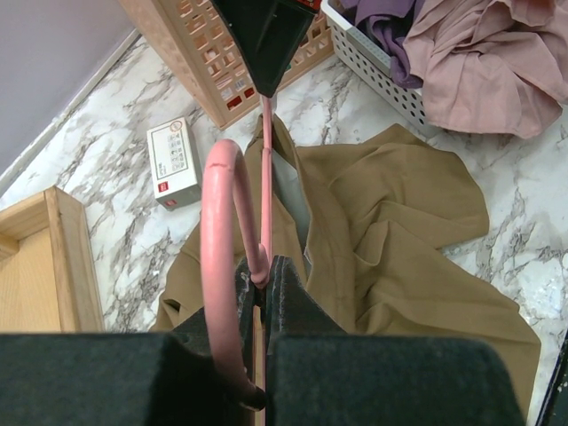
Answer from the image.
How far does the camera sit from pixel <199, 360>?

Approximately 43 millimetres

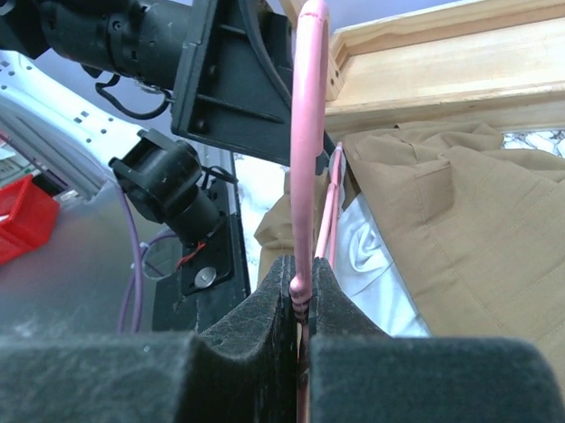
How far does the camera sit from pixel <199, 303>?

Approximately 466 millimetres

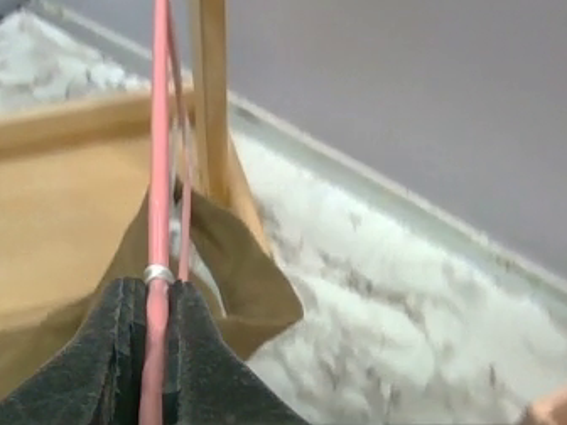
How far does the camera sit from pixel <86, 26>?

Approximately 828 millimetres

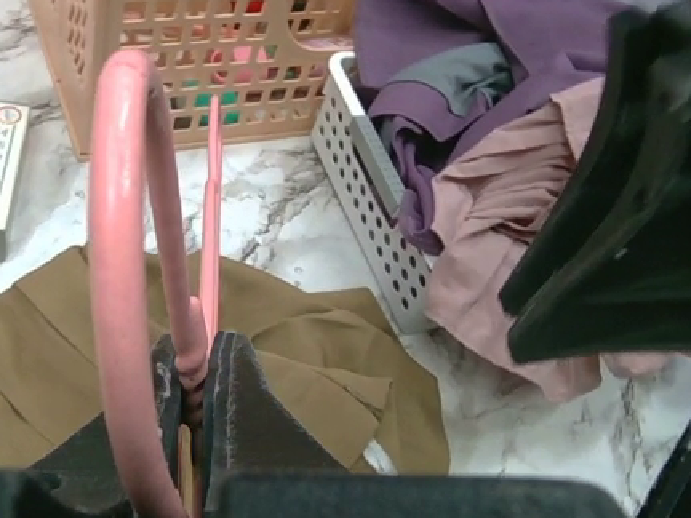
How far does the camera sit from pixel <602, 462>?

Approximately 503 millimetres

